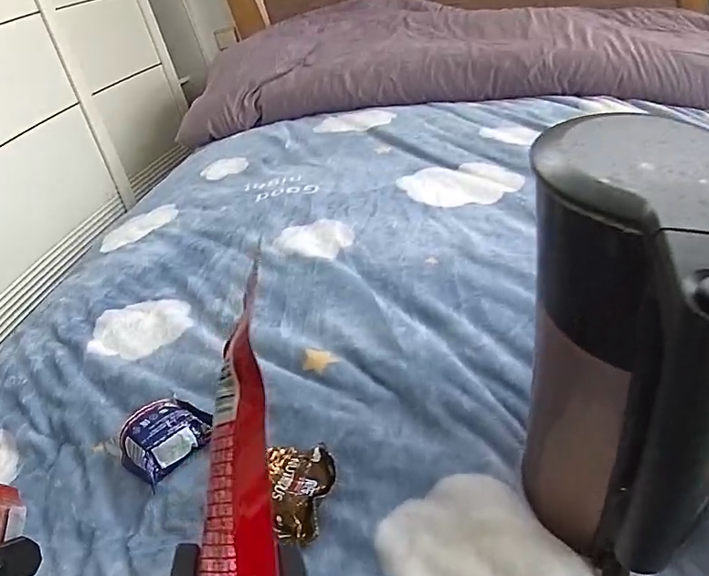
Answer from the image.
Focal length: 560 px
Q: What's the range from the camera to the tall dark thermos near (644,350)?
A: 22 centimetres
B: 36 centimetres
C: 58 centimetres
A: A
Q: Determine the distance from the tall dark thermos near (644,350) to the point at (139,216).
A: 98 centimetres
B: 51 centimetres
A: A
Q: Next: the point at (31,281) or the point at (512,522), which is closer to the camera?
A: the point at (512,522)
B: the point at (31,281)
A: A
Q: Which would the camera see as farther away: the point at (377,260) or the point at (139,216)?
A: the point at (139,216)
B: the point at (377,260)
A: A
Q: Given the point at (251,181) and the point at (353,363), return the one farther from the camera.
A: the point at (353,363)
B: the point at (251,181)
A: B
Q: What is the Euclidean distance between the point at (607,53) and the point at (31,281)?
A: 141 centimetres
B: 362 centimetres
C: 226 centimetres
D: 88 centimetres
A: A
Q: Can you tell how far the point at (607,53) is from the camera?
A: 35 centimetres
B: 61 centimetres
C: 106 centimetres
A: C
